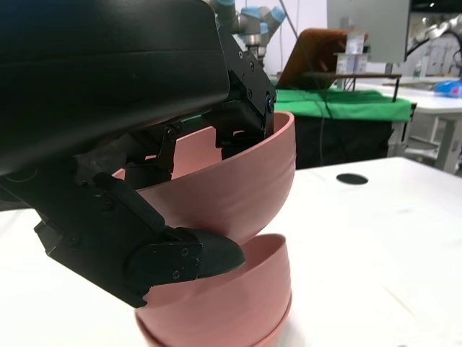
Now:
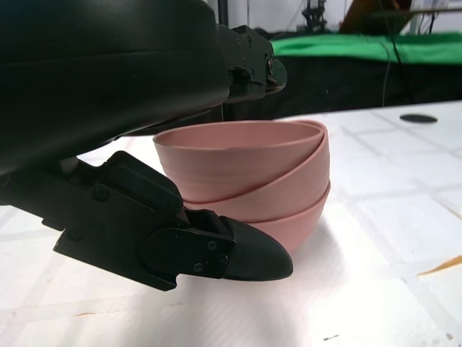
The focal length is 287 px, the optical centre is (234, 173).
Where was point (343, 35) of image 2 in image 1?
[283, 90]
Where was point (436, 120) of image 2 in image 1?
[367, 181]
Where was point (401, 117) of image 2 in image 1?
[337, 177]
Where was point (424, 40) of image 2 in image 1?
[350, 99]
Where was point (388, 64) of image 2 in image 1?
[322, 120]
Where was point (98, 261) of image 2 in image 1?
on the gripper
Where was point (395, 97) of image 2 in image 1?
[330, 149]
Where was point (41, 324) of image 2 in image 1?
out of view
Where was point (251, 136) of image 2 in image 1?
hidden
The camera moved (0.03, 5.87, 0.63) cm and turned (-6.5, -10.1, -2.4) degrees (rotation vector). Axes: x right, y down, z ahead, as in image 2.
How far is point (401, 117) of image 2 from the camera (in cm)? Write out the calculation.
Match in image 1: (337, 177)
Lens distortion: small
With the camera's turn undone = (337, 177) rotated by (6.5, 10.1, 2.4) degrees = (400, 149)
Parallax in y = 149 − 117 = 32 px
Pixels from centre = 149 − 173 = -24 px
Depth = (focal length × move down − pixels from centre × move ahead) ÷ parallax = (287 × 5.87 − (-24) × 0.63) ÷ 32 = (1684.69 − (-15.12)) ÷ 32 = 1699.81 ÷ 32 = 53.1 cm
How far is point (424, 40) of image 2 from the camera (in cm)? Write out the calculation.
Match in image 1: (350, 99)
Lens distortion: small
With the camera's turn undone = (350, 99) rotated by (6.5, 10.1, 2.4) degrees = (424, 61)
Parallax in y = 61 − 40 = 21 px
Pixels from centre = 61 − 173 = -112 px
Depth = (focal length × move down − pixels from centre × move ahead) ÷ parallax = (287 × 5.87 − (-112) × 0.63) ÷ 21 = (1684.69 − (-70.56)) ÷ 21 = 1755.25 ÷ 21 = 83.6 cm
